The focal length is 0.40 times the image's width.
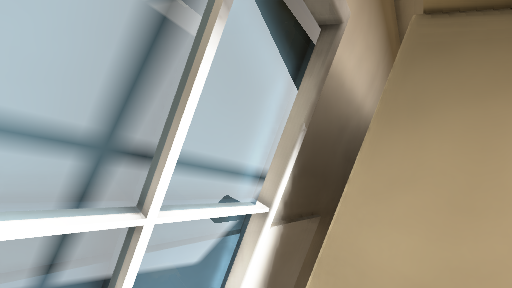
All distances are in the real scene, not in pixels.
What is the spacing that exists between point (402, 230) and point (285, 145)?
316 mm

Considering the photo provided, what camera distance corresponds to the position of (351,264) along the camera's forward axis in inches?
18.90

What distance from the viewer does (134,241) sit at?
1.107ft

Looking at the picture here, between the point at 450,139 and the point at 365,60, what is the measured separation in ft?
2.291

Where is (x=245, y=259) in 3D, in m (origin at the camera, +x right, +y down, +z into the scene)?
(-0.029, 0.321, 0.609)

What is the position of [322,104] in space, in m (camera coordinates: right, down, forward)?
(0.248, -0.147, 0.816)

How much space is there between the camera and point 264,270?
833 millimetres

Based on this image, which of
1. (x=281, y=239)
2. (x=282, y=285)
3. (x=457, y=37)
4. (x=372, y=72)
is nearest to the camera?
(x=457, y=37)

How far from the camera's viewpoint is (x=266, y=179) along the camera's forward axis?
2.022 ft

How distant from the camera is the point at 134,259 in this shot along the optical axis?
33.5 cm

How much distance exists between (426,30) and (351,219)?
0.446m

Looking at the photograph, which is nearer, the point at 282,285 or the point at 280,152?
the point at 280,152

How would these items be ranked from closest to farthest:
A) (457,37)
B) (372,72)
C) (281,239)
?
(457,37) → (281,239) → (372,72)

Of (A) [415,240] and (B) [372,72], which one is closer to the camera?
(A) [415,240]

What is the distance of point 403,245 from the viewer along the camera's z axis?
0.433 metres

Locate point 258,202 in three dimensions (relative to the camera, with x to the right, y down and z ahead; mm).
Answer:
(7, 163, 610)

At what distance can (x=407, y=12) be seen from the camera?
1.073m

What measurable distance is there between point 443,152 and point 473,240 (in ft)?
0.515

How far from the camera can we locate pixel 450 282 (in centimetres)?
38.5

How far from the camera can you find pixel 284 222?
85.7cm

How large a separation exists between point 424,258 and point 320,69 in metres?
0.468

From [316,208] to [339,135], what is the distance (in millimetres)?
386

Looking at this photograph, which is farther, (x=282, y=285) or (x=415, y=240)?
(x=282, y=285)
